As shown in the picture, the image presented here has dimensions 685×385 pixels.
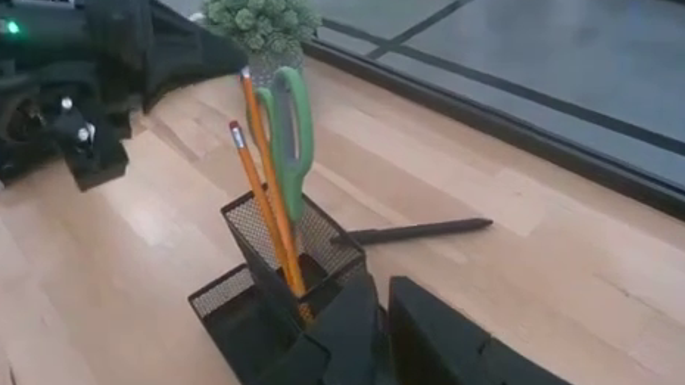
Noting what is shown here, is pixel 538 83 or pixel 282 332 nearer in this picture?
pixel 282 332

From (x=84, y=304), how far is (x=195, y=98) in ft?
1.117

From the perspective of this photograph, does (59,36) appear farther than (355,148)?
No

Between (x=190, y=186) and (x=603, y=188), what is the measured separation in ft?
1.399

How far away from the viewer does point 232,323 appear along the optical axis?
1.278 feet

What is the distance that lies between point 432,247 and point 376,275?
0.057 metres

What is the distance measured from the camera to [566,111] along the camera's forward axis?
210.9 centimetres

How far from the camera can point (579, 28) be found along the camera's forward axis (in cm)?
258.5

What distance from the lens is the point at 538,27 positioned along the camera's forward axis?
266.7 centimetres

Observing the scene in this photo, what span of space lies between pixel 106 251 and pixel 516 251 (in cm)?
39.5

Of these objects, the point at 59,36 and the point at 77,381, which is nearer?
the point at 59,36

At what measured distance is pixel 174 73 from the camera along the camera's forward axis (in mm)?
320

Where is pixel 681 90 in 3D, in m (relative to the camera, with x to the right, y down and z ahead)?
(1.489, -0.446, 2.078)

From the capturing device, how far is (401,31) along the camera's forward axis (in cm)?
286.3

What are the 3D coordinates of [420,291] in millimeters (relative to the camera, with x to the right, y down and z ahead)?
(15, 19, 92)

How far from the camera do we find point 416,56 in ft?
8.658

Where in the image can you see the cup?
(274, 270)

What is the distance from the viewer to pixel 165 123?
63.9 cm
